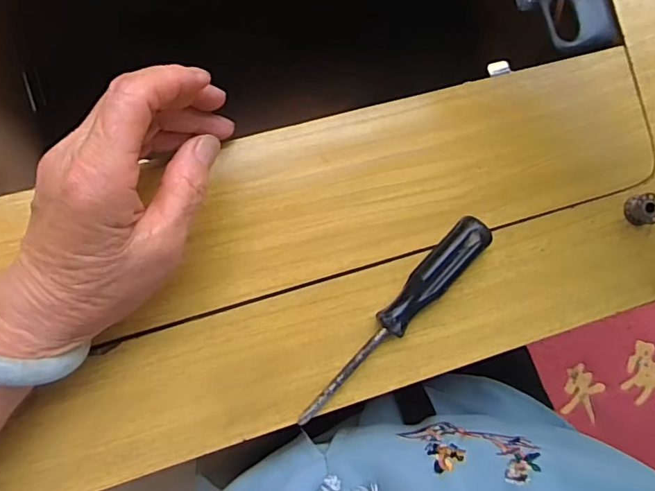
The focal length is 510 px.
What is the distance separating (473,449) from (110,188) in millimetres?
246

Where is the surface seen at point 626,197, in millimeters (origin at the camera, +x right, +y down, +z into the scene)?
(199, -32, 329)

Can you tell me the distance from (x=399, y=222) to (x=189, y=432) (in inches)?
6.90

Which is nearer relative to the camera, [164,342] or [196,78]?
[196,78]

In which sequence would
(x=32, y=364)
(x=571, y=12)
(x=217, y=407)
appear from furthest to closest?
(x=571, y=12) > (x=217, y=407) > (x=32, y=364)

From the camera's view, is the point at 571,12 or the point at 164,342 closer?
the point at 164,342

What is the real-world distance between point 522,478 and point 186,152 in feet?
0.805

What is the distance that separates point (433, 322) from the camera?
31.6 cm

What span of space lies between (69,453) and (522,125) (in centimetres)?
33.5

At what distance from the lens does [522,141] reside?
325 millimetres

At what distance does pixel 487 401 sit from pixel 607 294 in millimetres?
214

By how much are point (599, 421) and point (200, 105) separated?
1118 millimetres

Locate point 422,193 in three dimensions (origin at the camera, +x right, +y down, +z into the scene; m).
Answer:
(0.059, -0.032, 0.315)

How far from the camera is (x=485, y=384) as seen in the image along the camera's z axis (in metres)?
0.513

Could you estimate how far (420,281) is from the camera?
0.296 metres

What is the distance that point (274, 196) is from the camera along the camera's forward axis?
0.308m

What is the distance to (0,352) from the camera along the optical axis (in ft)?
0.763

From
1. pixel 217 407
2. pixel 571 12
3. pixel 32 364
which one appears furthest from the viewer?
pixel 571 12

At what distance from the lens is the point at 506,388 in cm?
51.2

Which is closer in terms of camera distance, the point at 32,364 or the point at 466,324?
the point at 32,364

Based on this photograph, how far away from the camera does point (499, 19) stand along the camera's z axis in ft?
1.674

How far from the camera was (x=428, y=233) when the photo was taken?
316 millimetres

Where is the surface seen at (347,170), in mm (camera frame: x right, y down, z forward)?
(12, -46, 311)
